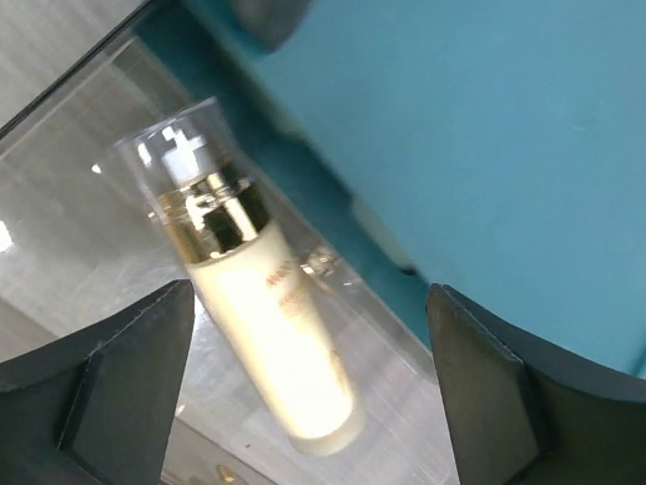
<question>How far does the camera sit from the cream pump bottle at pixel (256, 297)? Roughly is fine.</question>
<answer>20 centimetres.</answer>
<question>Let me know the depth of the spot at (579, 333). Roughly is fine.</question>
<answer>26 centimetres.</answer>
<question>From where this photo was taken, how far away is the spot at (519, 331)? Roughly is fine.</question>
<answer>10 centimetres.</answer>
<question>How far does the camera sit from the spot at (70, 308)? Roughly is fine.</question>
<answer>28 centimetres.</answer>
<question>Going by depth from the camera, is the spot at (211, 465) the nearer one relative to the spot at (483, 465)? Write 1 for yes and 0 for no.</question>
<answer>0</answer>
